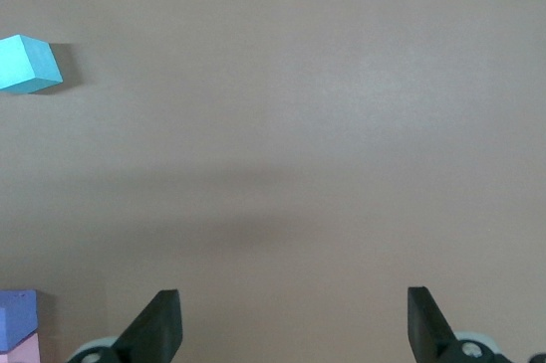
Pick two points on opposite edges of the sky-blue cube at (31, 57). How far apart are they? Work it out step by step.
Real span ≈ 7.6 cm
Edge pixels: (31, 38), (31, 91)
Apparent span = 91 - 38 = 53 px
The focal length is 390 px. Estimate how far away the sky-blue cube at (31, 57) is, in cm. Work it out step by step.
Depth = focal length × real span / apparent span = 390 × 7.6 / 53 = 55.9 cm
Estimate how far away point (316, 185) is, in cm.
59.3
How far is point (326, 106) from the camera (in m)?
0.58
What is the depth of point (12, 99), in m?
0.57
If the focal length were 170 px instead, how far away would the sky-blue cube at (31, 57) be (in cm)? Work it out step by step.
Depth = focal length × real span / apparent span = 170 × 7.6 / 53 = 24.4 cm
